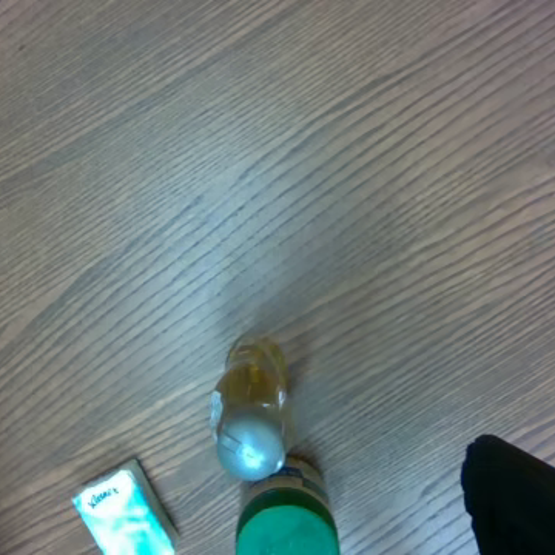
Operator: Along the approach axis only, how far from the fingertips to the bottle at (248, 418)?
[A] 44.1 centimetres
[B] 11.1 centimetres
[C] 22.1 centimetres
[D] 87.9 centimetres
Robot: B
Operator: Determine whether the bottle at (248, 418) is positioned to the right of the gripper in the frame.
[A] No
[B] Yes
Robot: B
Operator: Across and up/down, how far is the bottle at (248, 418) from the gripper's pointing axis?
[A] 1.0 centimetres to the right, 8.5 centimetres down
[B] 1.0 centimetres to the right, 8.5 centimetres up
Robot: A
